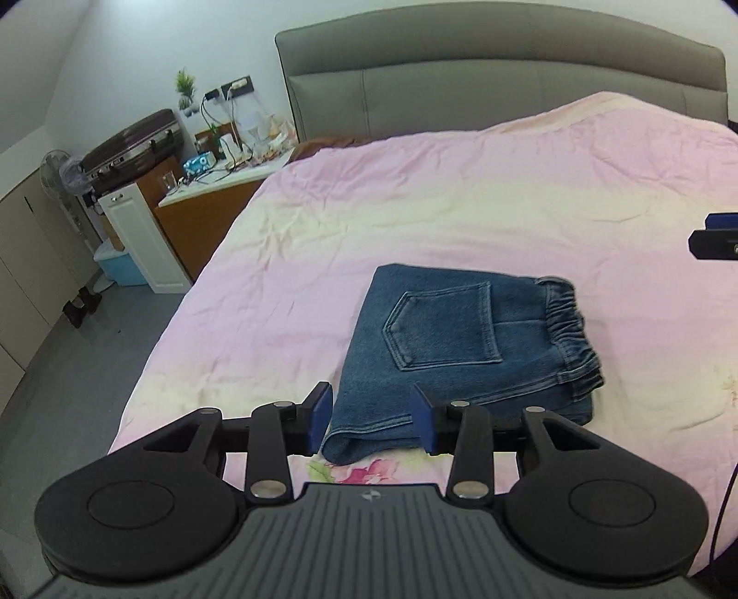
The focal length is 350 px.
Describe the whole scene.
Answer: A folded piece of dark blue denim clothing lies on a bed with a pink and cream cover and a grey padded headboard. A black gripper reaches in from the bottom of the view. To the left are a cluttered bedside surface, a white cabinet and a grey floor.
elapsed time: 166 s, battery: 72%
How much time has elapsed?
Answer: 166 seconds
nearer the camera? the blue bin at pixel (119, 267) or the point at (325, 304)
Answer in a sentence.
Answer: Looking at the blue bin at pixel (119, 267) and the point at (325, 304), what sits nearer the lens is the point at (325, 304).
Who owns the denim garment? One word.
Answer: Unknown
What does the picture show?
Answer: A black gripper is in front of a folded denim garment on a bed in a bedroom.
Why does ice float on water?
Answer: Ice floats because it is less dense than liquid water.
